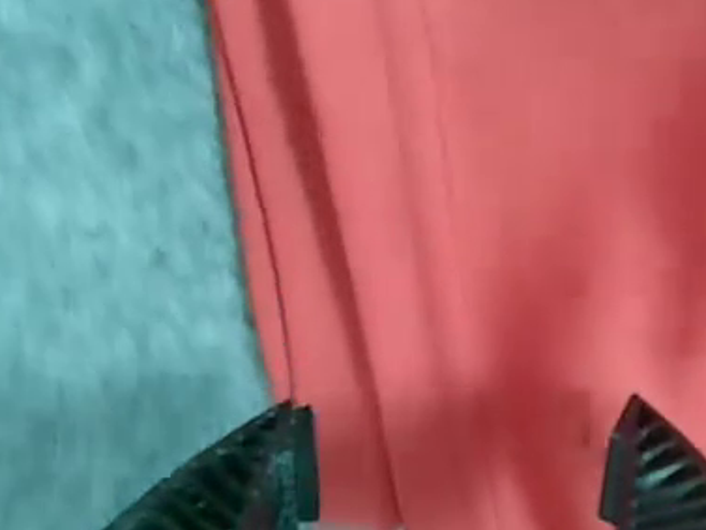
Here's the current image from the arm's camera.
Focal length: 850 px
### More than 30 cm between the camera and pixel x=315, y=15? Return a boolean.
False

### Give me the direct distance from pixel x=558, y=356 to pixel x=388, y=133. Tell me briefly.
Straight line: 4.9 cm.

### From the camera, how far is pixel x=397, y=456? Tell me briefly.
The depth is 14.9 cm.

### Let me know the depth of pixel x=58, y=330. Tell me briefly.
Roughly 14.4 cm.

